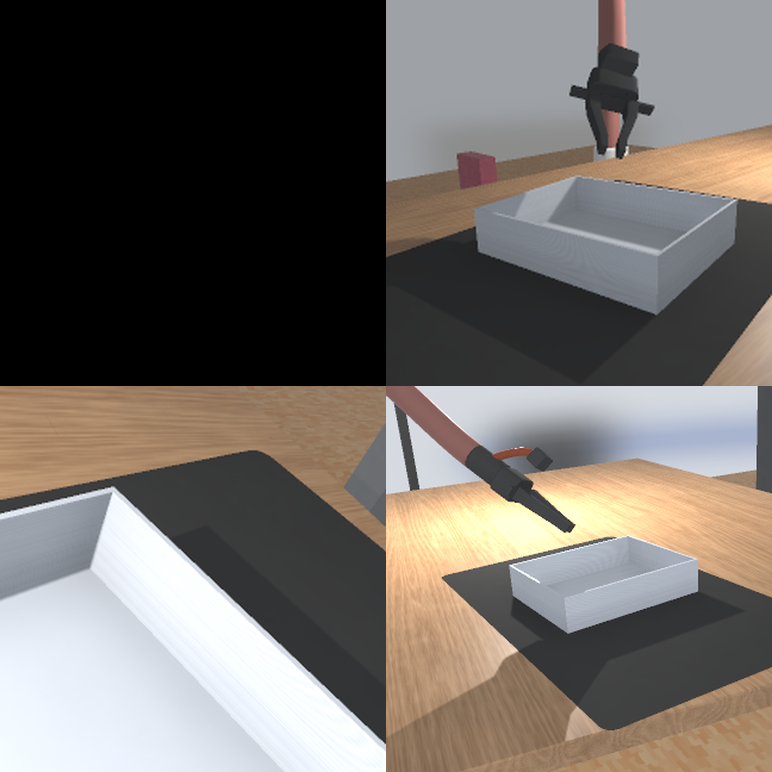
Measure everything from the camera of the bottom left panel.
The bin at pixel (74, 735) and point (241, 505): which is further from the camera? Point (241, 505)
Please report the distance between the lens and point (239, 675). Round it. ~25 centimetres
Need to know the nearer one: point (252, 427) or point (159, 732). Point (159, 732)
